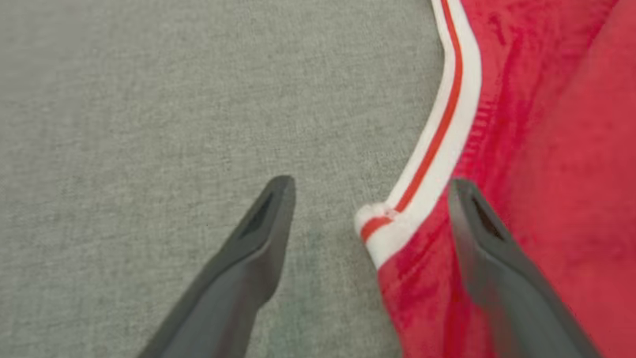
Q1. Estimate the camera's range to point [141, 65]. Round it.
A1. 18 cm or so.

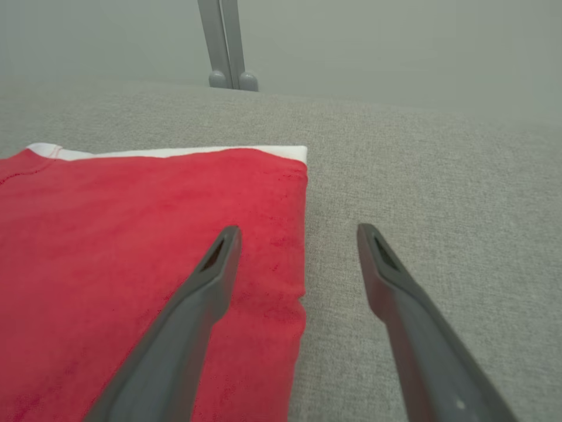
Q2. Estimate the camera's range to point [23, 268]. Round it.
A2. 11 cm or so.

